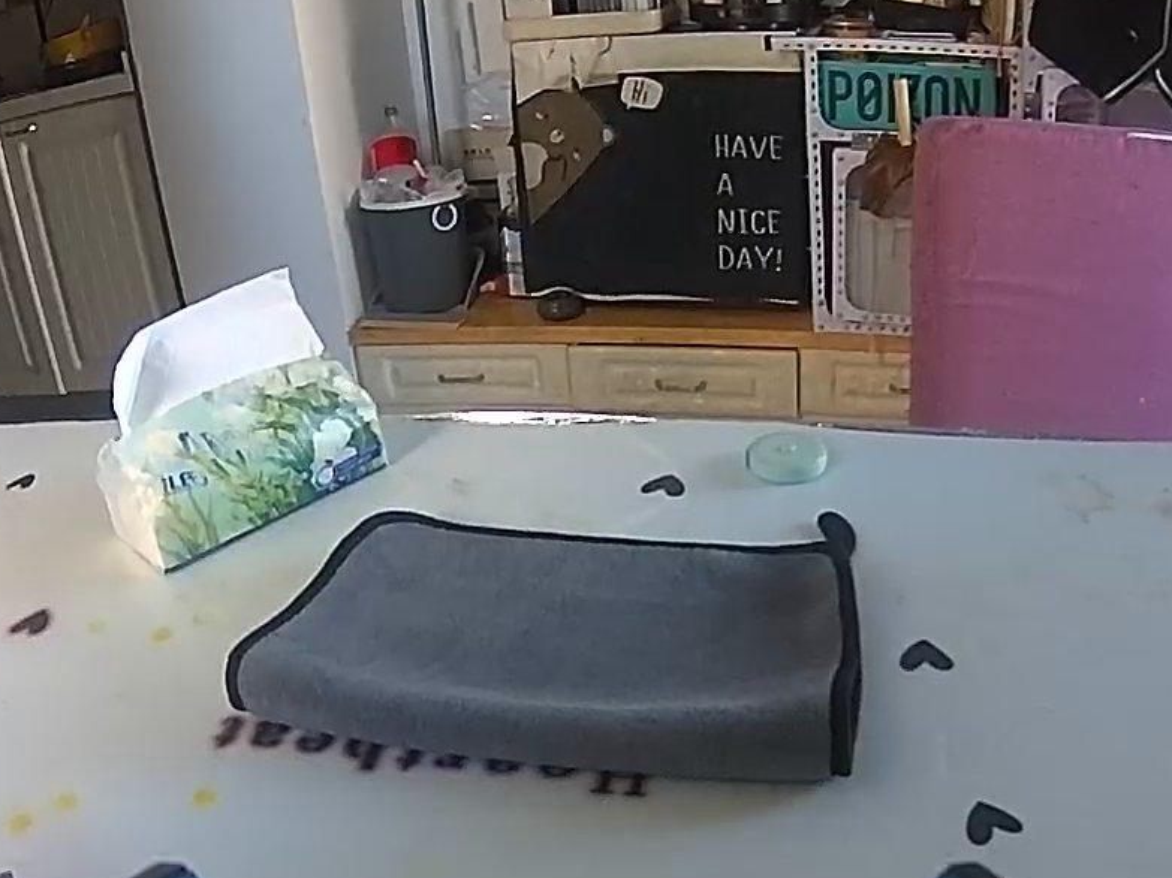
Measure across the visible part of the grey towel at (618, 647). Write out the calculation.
Real span ≈ 30.3 cm
Endpoints: (237, 647), (858, 647)
Span in pixels = 858 - 237 = 621 px
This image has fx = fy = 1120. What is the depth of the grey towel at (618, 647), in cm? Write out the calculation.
Distance = focal length · real span / span in pixels = 1120 · 30.3 / 621 = 54.6 cm
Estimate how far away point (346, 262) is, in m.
2.38
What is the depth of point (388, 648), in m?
0.56
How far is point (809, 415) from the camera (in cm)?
226.5
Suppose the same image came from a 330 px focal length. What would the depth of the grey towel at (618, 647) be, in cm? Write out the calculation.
Distance = focal length · real span / span in pixels = 330 · 30.3 / 621 = 16.1 cm
